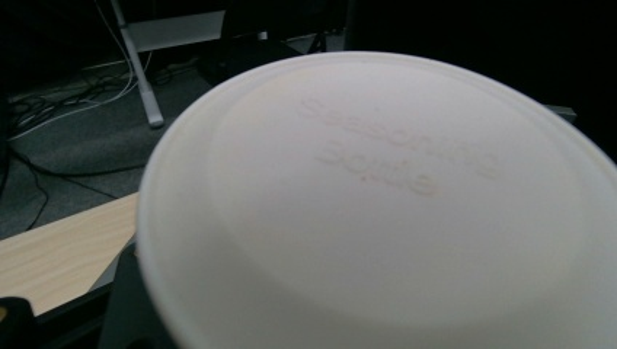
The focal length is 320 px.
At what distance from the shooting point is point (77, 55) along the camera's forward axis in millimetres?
2193

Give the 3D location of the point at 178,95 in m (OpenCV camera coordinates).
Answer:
(-0.931, -0.569, 2.246)

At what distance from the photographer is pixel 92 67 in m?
2.273

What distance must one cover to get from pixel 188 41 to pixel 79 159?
1130 mm

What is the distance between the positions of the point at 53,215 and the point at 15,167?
50.4 centimetres

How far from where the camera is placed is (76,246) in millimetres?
331

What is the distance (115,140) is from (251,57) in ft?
3.172

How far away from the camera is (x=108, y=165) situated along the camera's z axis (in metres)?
1.649

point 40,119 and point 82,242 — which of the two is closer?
point 82,242

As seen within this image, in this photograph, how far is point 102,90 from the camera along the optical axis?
218.3 cm

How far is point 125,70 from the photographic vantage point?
2351 millimetres

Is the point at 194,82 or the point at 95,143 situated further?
the point at 194,82

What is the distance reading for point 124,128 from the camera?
1.913 metres

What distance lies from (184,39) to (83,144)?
3.328 ft

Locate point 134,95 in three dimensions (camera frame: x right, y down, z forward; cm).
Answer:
(-123.3, -56.4, 222.4)

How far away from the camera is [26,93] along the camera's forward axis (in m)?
2.098

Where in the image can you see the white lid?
(379, 210)
